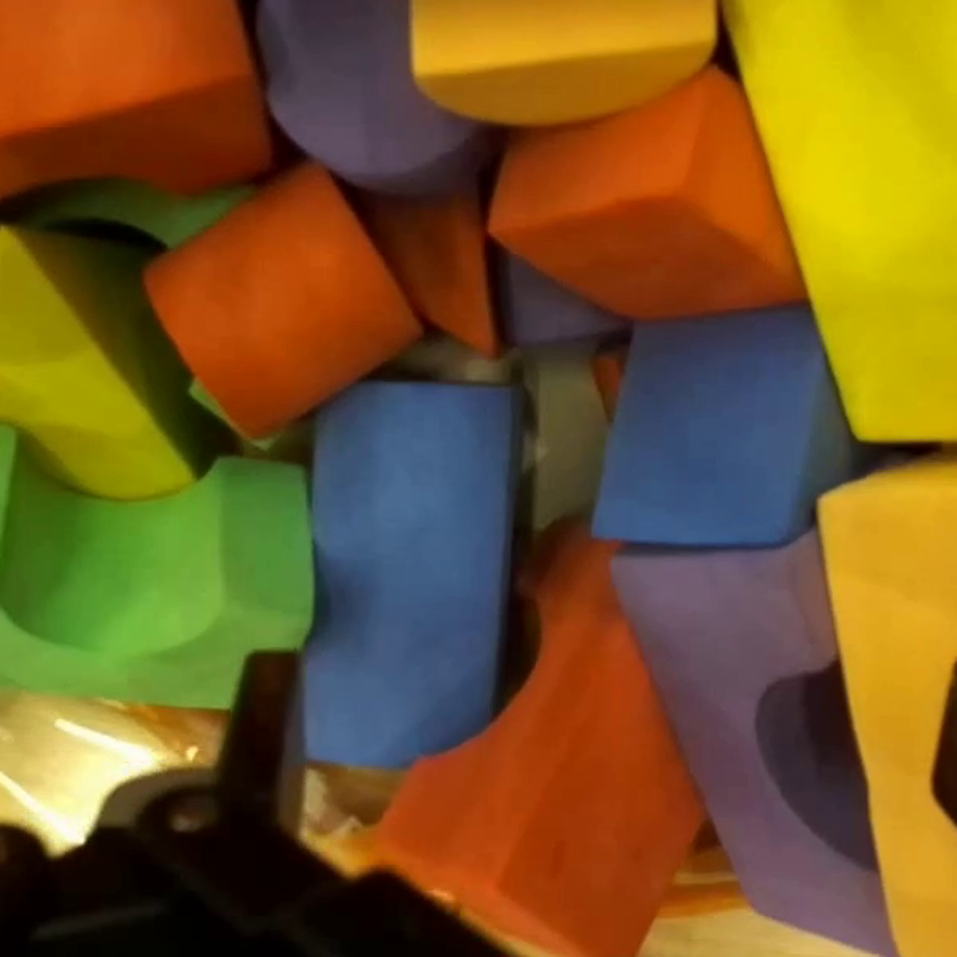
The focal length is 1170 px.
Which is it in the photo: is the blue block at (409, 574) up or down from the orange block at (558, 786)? up
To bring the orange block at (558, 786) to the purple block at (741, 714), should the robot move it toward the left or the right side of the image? right
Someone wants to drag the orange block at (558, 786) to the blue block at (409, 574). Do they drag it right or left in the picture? left
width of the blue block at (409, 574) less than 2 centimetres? no
